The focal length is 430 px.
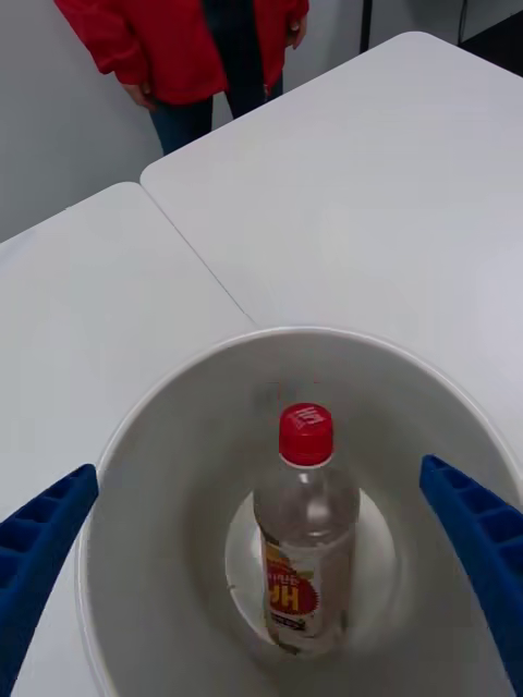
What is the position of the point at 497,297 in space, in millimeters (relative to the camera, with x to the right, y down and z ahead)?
(279, -63, 493)

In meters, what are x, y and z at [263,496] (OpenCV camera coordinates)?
(0.004, 0.084, 0.250)

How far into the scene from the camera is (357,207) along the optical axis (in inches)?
23.22

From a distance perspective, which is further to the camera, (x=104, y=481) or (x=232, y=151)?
(x=232, y=151)

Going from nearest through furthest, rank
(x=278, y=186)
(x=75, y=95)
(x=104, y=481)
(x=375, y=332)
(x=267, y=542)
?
(x=104, y=481), (x=267, y=542), (x=375, y=332), (x=278, y=186), (x=75, y=95)

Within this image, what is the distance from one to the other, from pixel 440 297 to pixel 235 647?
41.2cm

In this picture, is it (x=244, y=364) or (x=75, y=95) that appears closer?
(x=244, y=364)

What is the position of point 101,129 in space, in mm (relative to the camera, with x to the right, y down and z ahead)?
(-494, -711, 1352)

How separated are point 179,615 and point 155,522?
0.191 feet

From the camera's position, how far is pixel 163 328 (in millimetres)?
530

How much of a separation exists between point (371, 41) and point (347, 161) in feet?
4.323

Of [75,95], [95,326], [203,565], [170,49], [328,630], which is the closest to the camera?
[328,630]

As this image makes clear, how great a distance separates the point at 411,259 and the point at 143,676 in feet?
1.629

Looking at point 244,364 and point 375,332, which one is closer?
point 244,364

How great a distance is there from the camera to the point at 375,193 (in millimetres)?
600

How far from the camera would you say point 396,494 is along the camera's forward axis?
1.157ft

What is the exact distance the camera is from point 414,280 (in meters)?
0.519

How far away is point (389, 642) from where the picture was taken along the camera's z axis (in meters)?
0.306

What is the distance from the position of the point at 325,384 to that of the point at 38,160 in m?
1.410

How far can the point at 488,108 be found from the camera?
0.663 meters

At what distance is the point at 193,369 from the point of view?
9.72 inches

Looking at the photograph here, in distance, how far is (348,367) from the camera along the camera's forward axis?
0.261 meters

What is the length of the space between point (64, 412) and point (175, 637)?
1.045 feet
